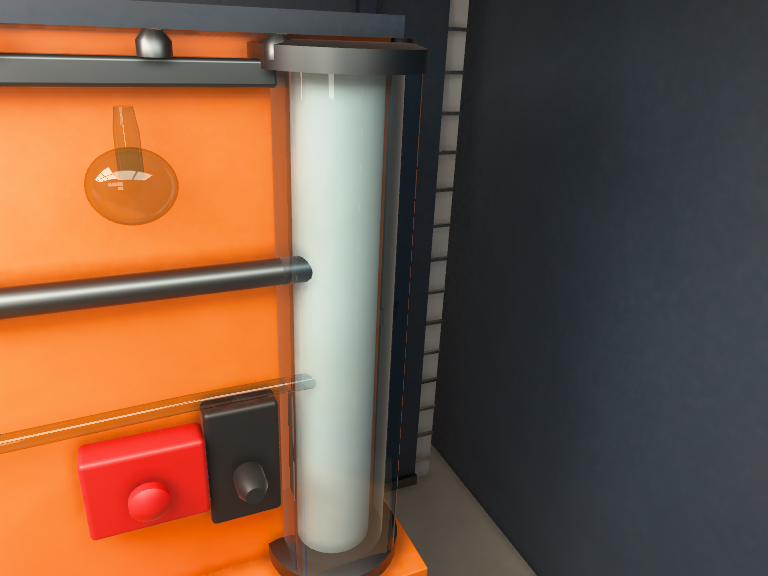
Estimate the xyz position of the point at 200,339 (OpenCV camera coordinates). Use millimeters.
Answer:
(-470, 132, 1560)

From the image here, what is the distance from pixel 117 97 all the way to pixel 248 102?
27.5 centimetres

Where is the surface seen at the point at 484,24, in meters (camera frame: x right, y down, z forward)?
(0.449, -1.178, 2.723)

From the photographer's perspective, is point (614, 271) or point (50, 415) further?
point (614, 271)

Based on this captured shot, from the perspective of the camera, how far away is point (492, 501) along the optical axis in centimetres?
317.7

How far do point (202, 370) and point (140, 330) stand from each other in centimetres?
19.6

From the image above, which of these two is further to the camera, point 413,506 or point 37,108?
point 413,506

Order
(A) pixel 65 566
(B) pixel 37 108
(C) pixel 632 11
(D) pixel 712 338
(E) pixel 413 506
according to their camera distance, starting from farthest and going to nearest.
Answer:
(E) pixel 413 506, (C) pixel 632 11, (D) pixel 712 338, (A) pixel 65 566, (B) pixel 37 108

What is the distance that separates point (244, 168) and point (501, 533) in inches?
96.79

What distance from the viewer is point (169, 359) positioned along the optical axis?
1546 mm

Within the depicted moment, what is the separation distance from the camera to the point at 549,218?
2478 mm

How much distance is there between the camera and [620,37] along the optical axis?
79.91 inches

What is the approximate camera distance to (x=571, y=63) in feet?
7.395

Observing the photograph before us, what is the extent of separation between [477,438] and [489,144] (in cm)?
152.5

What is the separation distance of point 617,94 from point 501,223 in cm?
84.6

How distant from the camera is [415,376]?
3172 mm

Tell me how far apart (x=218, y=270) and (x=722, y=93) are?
1468mm

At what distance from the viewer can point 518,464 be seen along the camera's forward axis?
2.910 metres

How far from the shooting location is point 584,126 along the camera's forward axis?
7.326 feet

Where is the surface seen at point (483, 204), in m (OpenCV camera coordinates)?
(0.475, -0.399, 2.910)

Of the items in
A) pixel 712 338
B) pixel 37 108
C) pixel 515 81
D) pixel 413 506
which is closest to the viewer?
pixel 37 108

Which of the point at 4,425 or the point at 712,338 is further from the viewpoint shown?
the point at 712,338

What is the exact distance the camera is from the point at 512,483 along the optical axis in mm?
2979
